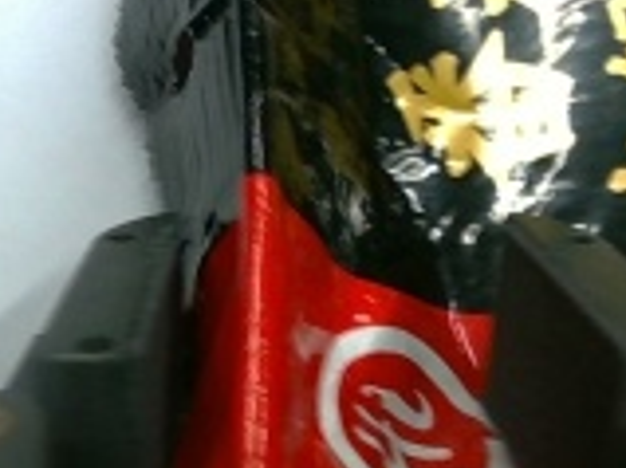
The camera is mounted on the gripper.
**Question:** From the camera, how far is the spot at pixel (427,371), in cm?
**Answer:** Approximately 9.1cm

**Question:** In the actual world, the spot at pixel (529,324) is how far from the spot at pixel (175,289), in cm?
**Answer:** Approximately 3.5cm

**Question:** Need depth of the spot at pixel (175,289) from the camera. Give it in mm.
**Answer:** Approximately 84mm

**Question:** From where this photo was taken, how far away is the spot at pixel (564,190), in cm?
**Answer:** Approximately 10.8cm

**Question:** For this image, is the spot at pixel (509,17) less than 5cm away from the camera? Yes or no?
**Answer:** No

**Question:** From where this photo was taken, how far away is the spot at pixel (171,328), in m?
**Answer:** Approximately 0.080m

